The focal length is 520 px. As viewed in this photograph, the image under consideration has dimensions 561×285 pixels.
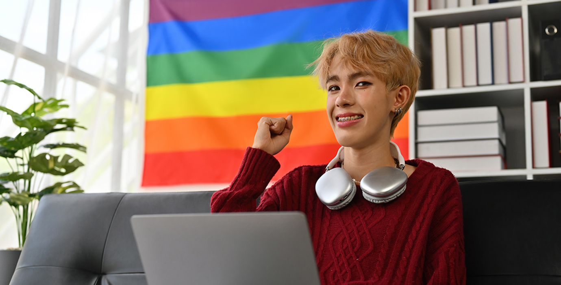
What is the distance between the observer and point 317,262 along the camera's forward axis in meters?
1.24

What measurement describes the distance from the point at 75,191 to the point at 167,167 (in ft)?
2.23

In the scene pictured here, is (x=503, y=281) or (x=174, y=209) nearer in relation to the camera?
(x=503, y=281)

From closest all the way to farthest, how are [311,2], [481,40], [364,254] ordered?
[364,254] < [481,40] < [311,2]

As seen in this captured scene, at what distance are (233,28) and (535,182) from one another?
1837mm

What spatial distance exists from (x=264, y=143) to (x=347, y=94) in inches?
10.2

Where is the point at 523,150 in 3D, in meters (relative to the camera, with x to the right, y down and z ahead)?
(1.06, 0.03, 2.26)

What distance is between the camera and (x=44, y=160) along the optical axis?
2014 millimetres

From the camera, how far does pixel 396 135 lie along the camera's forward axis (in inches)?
91.4

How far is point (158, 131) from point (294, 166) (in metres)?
0.78

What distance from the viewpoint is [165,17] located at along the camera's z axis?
2826 millimetres

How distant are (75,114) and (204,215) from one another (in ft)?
6.25

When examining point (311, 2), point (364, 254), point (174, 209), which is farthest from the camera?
point (311, 2)

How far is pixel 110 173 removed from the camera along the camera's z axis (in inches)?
107

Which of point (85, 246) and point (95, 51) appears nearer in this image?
point (85, 246)

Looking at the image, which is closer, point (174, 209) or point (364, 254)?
point (364, 254)

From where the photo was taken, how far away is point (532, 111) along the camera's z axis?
6.61 ft

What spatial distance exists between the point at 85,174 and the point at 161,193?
110 cm

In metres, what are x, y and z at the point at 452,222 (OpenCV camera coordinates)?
(0.39, 0.18, 1.19)

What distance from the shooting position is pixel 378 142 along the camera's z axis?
53.7 inches

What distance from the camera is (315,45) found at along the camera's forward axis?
100 inches

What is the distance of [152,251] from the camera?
82 centimetres

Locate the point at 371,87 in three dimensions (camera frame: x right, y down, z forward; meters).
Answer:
(0.23, -0.14, 1.31)
